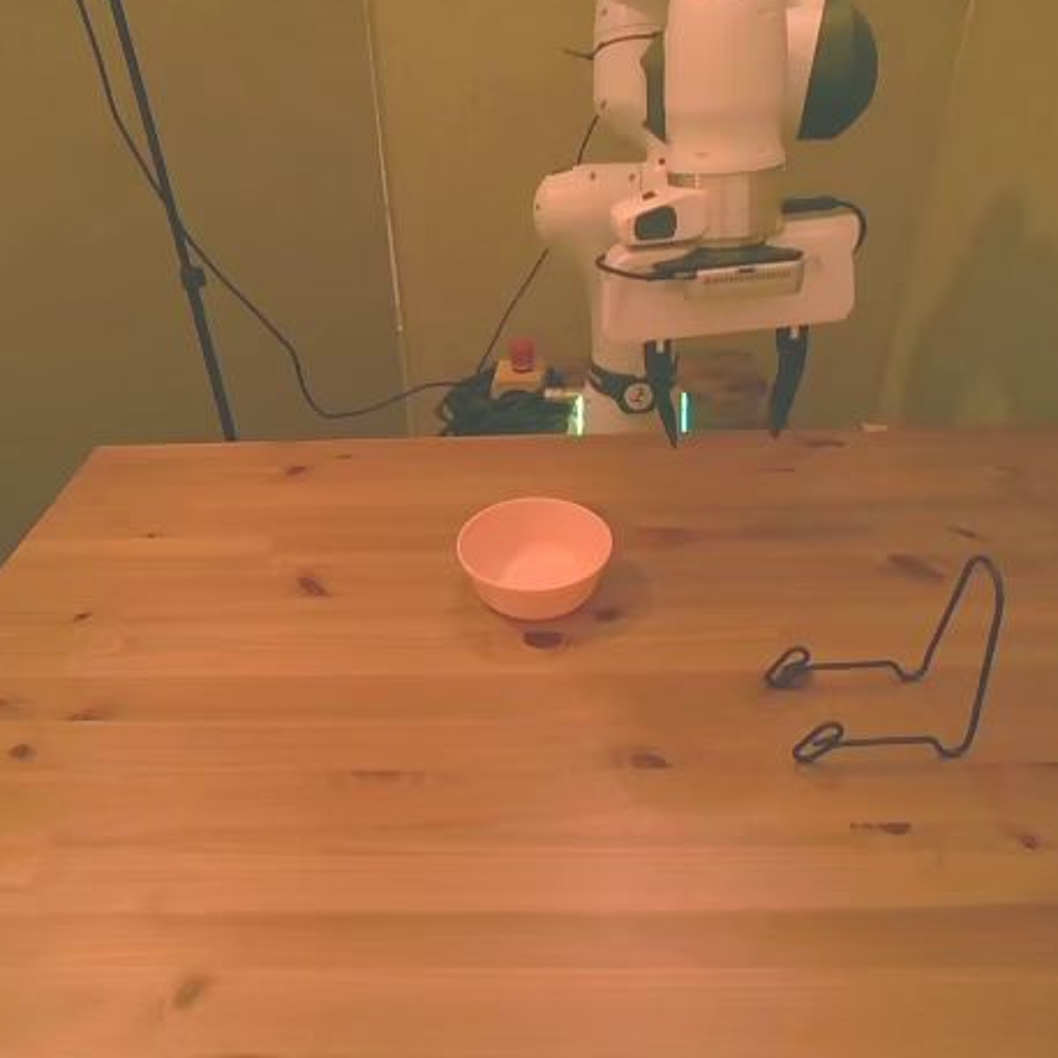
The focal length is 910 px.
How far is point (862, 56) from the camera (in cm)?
68.1
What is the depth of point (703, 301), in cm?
71.0
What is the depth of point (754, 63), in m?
0.610
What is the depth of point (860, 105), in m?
0.703
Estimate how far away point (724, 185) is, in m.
0.647
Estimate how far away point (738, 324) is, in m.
0.718
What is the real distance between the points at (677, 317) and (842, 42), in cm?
23.0
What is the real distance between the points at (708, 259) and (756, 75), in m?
0.129
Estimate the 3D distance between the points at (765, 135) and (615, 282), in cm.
14.5
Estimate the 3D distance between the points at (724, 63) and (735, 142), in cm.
5.1
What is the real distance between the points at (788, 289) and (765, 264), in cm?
2.7
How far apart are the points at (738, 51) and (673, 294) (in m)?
0.173
